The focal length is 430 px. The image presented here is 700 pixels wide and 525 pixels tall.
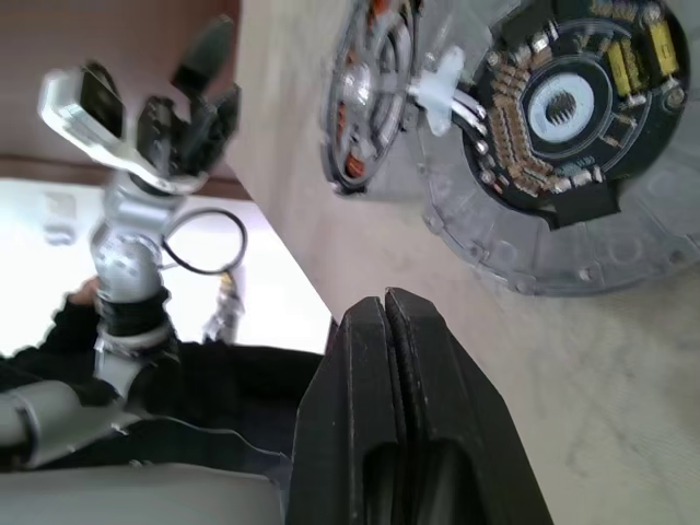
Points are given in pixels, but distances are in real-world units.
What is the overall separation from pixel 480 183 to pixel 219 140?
21.2 centimetres

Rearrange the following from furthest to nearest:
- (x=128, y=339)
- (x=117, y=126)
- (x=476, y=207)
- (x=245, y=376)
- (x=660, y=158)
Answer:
(x=245, y=376) > (x=128, y=339) > (x=117, y=126) > (x=476, y=207) > (x=660, y=158)

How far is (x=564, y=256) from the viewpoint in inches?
4.76

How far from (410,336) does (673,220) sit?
7.1 cm

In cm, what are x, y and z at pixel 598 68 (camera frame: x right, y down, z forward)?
(6.4, -4.9, 10.8)

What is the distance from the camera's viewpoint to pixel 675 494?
0.359 feet

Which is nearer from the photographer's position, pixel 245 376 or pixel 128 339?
pixel 128 339

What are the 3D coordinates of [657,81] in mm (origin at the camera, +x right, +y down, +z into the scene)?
(71, -41, 97)

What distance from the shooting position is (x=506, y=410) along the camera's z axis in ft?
0.212

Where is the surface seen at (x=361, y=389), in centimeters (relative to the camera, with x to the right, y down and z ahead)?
(0.2, 1.9, 6.3)

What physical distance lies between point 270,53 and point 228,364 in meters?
0.628

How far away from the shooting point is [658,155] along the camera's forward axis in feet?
0.323

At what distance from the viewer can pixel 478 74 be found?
0.456ft

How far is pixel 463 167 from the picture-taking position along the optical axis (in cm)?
14.7

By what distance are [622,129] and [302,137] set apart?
31.0 cm

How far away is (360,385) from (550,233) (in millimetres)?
86

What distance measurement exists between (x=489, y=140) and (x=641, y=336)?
72mm

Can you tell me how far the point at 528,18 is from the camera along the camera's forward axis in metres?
0.125

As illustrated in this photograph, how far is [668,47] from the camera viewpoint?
96 millimetres

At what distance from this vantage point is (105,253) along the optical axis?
1.213ft

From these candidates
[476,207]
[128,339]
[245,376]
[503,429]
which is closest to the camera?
[503,429]

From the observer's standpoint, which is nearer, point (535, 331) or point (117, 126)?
point (535, 331)

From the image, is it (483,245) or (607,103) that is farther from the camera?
(483,245)
